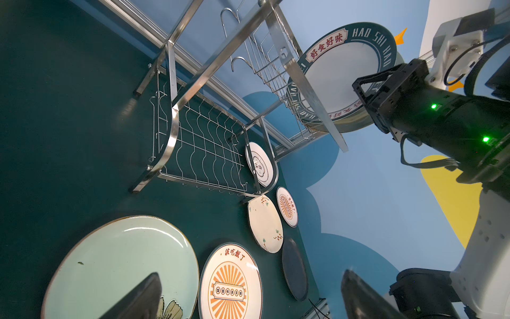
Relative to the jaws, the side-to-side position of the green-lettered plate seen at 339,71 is 19 centimeters to the right.
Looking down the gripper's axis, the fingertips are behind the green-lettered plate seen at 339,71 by 37 centimeters.
